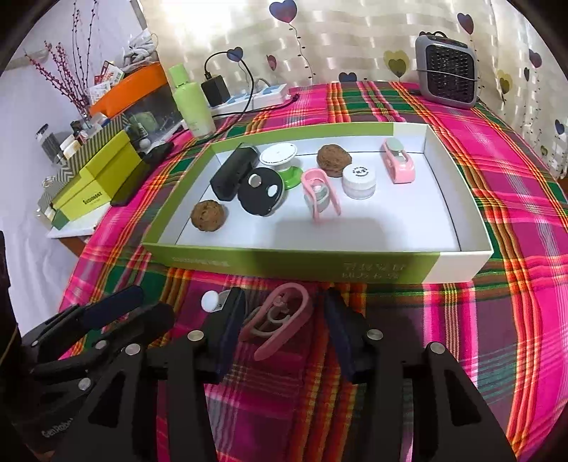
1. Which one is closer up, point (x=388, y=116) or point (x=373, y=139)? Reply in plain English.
Weighing point (x=388, y=116) against point (x=373, y=139) for camera distance, the nearer is point (x=373, y=139).
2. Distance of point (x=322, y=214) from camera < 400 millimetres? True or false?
true
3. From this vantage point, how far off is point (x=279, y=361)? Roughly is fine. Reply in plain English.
The distance from the camera to point (x=279, y=361) is 111 millimetres.
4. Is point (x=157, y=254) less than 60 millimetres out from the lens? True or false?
false
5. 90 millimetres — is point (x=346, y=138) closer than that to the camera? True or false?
false
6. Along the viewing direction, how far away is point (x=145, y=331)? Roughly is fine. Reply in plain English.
The camera depth at point (x=145, y=331) is 91 millimetres.
